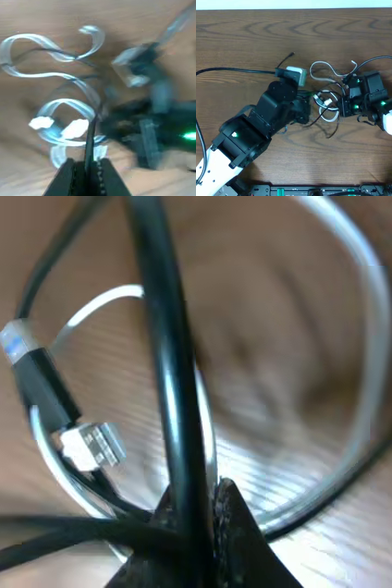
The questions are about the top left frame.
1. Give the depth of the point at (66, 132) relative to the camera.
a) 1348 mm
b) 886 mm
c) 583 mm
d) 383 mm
d
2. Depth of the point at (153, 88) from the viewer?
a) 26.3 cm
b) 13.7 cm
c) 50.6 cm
a
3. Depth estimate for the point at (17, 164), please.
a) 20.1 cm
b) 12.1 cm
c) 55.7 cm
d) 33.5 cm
d
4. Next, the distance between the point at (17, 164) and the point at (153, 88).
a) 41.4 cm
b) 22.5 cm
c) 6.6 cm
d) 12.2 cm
b
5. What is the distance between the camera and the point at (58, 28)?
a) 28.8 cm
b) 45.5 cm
b
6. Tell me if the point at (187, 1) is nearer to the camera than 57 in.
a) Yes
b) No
a
